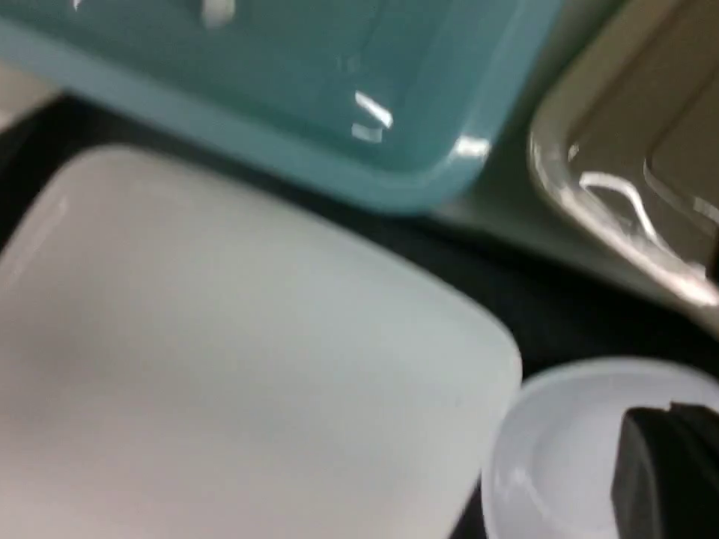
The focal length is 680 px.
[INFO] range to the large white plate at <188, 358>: 32.6 cm.
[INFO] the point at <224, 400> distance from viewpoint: 32.7 cm.
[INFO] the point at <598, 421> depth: 32.6 cm.
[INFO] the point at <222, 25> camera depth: 33.1 cm.
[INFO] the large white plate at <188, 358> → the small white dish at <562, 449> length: 18.6 cm.
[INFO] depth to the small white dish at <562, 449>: 32.6 cm.
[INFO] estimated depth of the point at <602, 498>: 32.7 cm.
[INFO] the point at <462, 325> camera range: 32.5 cm.
